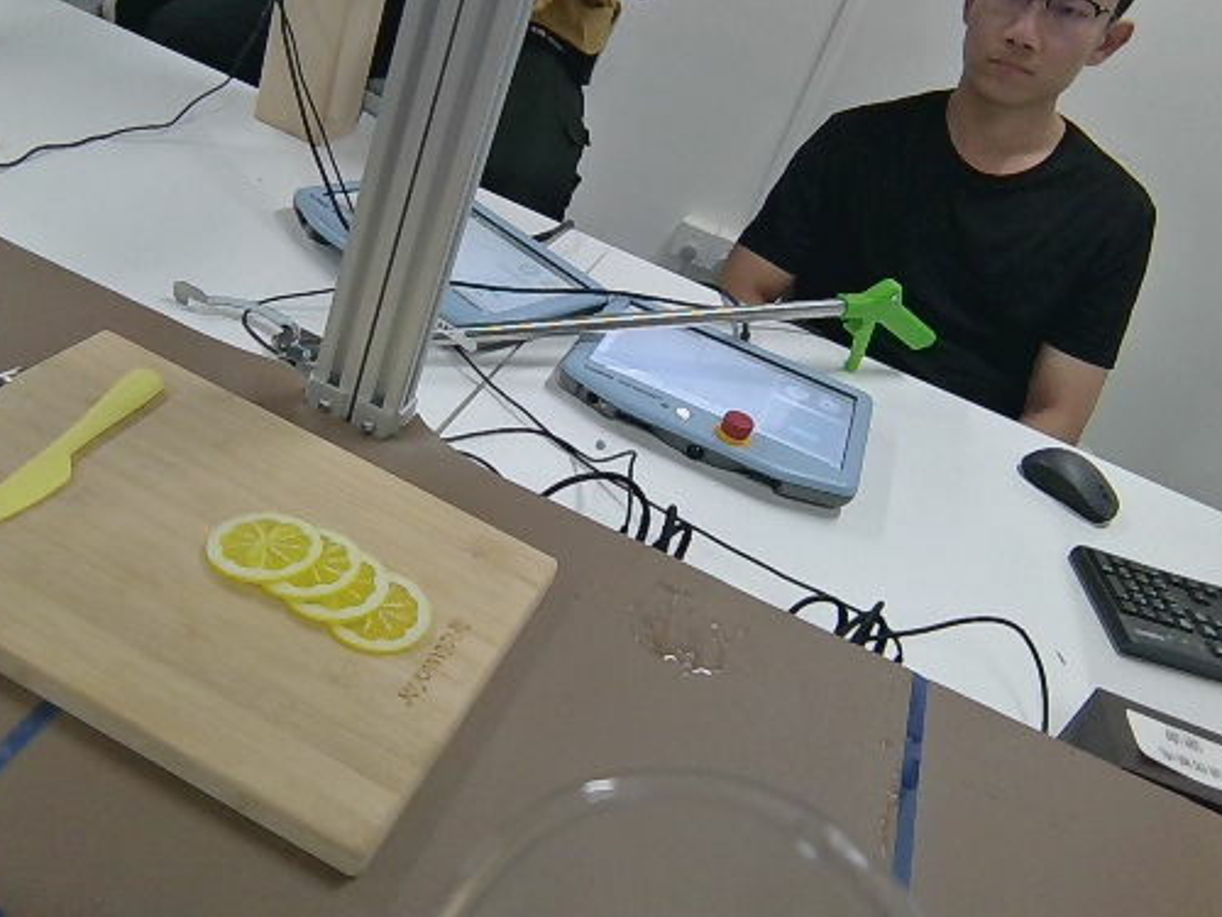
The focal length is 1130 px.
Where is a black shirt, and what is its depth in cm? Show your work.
Pixel: (1020, 262)
Edges: (789, 161), (1130, 309)
Size in the image = sqrt((1130 - 789)^2 + (309 - 161)^2) = 372 px
Actual size: about 46.9 cm
Depth = focal length * actual size / size in the image = 1130 * 46.9 / 372 = 142.5 cm
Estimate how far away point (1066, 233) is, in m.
1.401
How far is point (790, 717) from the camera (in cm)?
65.0
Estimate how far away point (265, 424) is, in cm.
69.4
